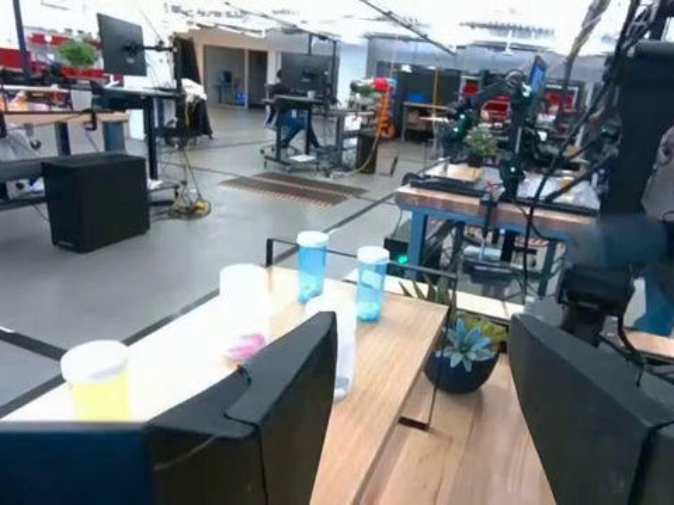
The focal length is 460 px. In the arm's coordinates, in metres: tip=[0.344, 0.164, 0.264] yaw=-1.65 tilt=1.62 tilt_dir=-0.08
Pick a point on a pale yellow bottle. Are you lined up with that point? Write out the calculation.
Pale yellow bottle: pixel (96, 359)
Where the gripper would land if it went straight down: below the picture
Offset right in the picture: about -0.143 m
Offset up in the picture: about 0.089 m
Picture right, in the arm's axes = (cos(yaw), sin(yaw)) = (cos(-1.65), sin(-1.65)) = (-0.079, -0.997)
Picture up, in the arm's axes = (-sin(yaw), cos(yaw)) = (0.997, -0.079)
Move = offset right * picture right + offset up * picture up = -0.143 * (-0.079, -0.997) + 0.089 * (0.997, -0.079) = (0.100, 0.136) m
Target = tip + move = (0.344, 0.164) + (0.100, 0.136) = (0.444, 0.300) m
Length of the move = sqrt(0.100^2 + 0.136^2) = 0.169 m
Lined up (within 0.02 m)? 0.169 >= 0.02, so no
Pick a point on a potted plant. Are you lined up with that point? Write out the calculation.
Potted plant: pixel (461, 364)
Where the gripper would land if it went straight down: below the picture
Offset right in the picture: about 0.087 m
Offset up in the picture: about 0.353 m
Picture right, in the arm's axes = (cos(yaw), sin(yaw)) = (cos(-1.65), sin(-1.65)) = (-0.079, -0.997)
Picture up, in the arm's axes = (-sin(yaw), cos(yaw)) = (0.997, -0.079)
Move = offset right * picture right + offset up * picture up = 0.087 * (-0.079, -0.997) + 0.353 * (0.997, -0.079) = (0.345, -0.115) m
Target = tip + move = (0.344, 0.164) + (0.345, -0.115) = (0.689, 0.049) m
Length of the move = sqrt(0.345^2 + (-0.115)^2) = 0.364 m
Lined up (within 0.02 m)? 0.364 >= 0.02, so no
